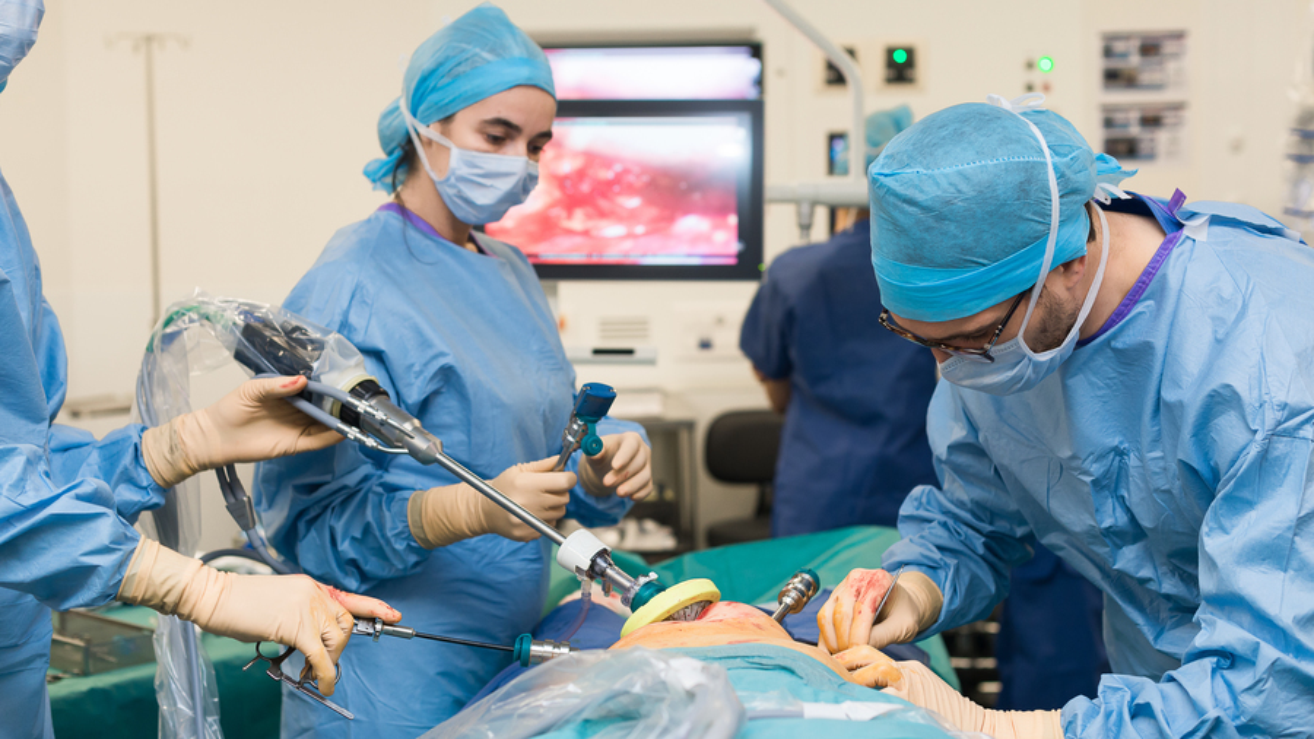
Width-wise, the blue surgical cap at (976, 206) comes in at 0.23 metres.
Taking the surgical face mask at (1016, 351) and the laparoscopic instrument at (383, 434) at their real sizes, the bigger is the laparoscopic instrument.
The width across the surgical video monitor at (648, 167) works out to 0.53 metres.
